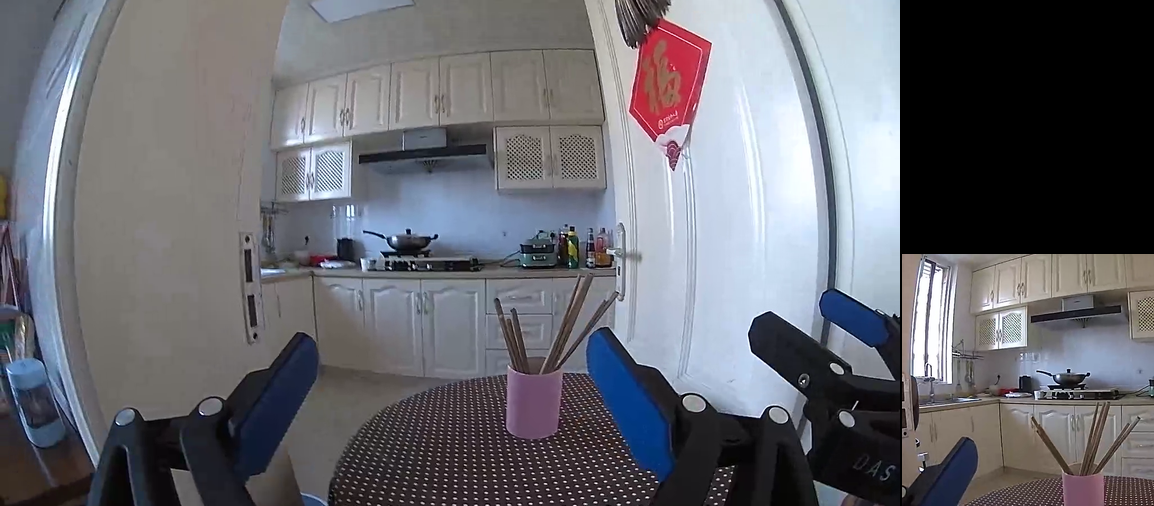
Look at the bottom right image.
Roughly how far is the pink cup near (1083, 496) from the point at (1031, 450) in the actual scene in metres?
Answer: 1.96 m.
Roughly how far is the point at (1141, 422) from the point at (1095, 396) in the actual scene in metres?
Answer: 0.50 m.
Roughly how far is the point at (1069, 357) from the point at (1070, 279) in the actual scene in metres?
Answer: 0.80 m.
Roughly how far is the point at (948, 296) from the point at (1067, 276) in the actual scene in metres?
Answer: 1.35 m.
